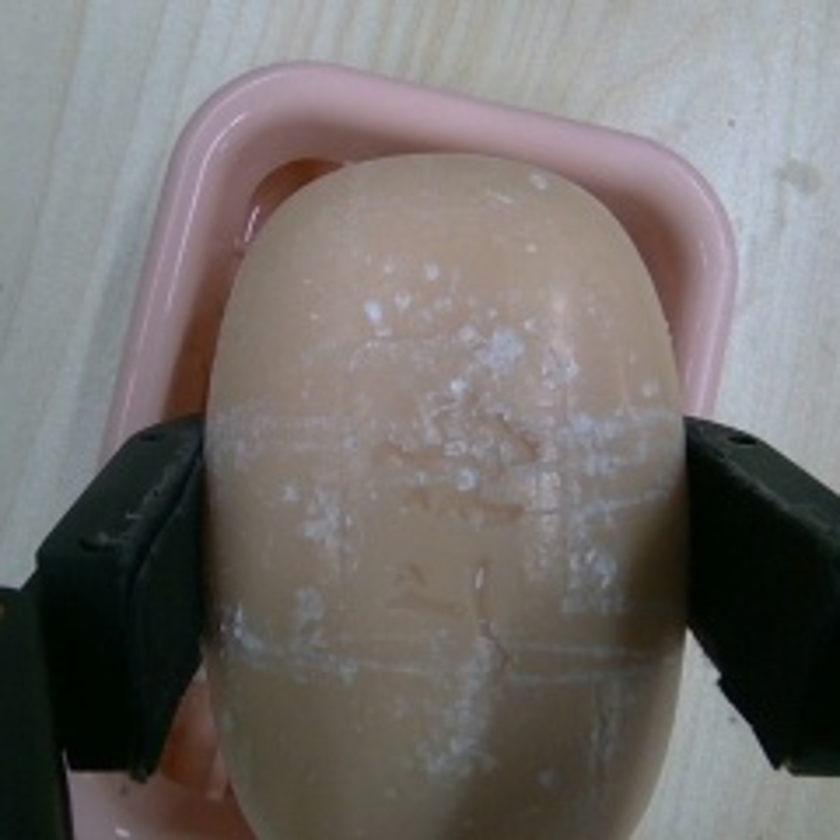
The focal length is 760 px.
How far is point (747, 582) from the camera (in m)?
0.077
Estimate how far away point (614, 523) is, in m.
0.076
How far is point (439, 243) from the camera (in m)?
0.077
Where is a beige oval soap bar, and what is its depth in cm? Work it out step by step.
Pixel: (446, 439)
Edge pixels: (211, 497), (684, 497)
Size in pixels = 684 - 211 = 473 px
Physical size: about 5.0 cm
Depth = focal length * physical size / size in pixels = 760 * 5.0 / 473 = 8.0 cm
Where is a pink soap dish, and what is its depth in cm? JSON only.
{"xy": [306, 117], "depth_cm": 11.5}
